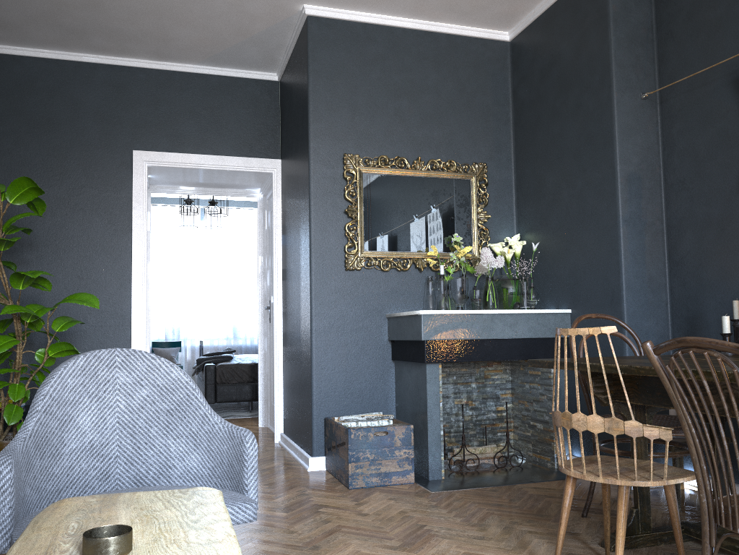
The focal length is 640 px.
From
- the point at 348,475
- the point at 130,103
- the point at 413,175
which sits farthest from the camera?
the point at 130,103

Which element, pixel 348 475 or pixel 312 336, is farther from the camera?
pixel 312 336

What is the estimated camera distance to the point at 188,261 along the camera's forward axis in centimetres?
942

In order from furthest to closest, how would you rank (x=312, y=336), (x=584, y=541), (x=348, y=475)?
(x=312, y=336) > (x=348, y=475) > (x=584, y=541)

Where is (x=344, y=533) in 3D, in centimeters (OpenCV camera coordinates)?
(-11, 104, 271)

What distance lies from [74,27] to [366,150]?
2.22 m

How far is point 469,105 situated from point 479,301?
1.42 meters

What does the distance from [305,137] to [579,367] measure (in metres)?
2.63

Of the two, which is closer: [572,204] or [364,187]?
[572,204]

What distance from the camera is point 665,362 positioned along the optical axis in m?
2.19

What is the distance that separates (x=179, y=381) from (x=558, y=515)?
190 centimetres

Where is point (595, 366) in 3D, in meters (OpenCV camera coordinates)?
(0.78, 0.27, 2.20)

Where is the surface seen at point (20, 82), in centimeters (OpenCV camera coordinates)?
(-258, -151, 473)

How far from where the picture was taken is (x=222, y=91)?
5.17 meters

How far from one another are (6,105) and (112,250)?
4.20 feet

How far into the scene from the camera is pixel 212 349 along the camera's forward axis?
9361mm

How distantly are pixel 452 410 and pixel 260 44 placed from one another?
118 inches

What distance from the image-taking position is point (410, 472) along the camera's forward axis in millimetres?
3580

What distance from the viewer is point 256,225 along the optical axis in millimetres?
9696

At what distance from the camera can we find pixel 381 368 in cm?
419

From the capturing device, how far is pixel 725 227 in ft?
10.5

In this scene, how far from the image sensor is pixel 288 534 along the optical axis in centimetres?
271
